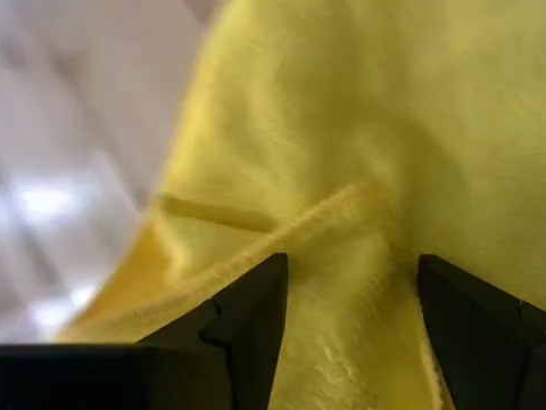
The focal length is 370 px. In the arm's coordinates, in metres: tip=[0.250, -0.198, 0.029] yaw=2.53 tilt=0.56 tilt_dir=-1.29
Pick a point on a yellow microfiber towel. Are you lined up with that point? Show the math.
Yellow microfiber towel: pixel (407, 129)
Spot straight below the gripper: (369, 268)
Gap right in the image ≈ 0.009 m
Gap up in the image ≈ 0.046 m
Image right, in the arm's axes = (cos(yaw), sin(yaw)) = (cos(2.53), sin(2.53)) = (-0.819, 0.574)
Image up, in the arm's axes = (-sin(yaw), cos(yaw)) = (-0.574, -0.819)
Move = gap right × image right + gap up × image up = 0.009 × (-0.819, 0.574) + 0.046 × (-0.574, -0.819) = (-0.034, -0.033) m
Goal = tip + move = (0.250, -0.198) + (-0.034, -0.033) = (0.216, -0.231) m
Length of the move = √((-0.034)² + (-0.033)²) = 0.047 m
Lined up (within 0.02 m)? 0.047 ≥ 0.02, so no
